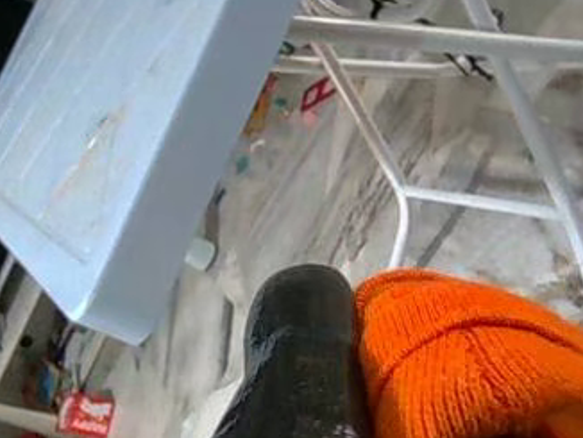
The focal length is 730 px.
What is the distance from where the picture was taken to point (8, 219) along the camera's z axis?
0.64m

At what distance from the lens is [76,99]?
0.60 meters

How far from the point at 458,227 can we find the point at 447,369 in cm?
114.5

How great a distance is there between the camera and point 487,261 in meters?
1.10

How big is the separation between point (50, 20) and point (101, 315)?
566 mm

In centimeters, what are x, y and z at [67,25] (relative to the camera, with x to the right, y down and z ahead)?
(-22.9, -19.7, 76.3)

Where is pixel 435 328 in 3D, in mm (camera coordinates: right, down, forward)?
(13, 10, 67)

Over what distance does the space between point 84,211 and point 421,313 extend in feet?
1.35

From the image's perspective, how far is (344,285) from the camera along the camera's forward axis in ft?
0.26

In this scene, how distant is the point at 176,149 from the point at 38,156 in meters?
0.28

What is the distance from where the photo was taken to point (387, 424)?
0.06 meters

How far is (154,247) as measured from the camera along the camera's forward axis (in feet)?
1.32

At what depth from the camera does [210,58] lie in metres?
0.40

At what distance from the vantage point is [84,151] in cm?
51.3

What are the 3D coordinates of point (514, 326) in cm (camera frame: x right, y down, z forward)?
(2.1, 1.0, 6.8)

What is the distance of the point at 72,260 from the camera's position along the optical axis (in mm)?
439
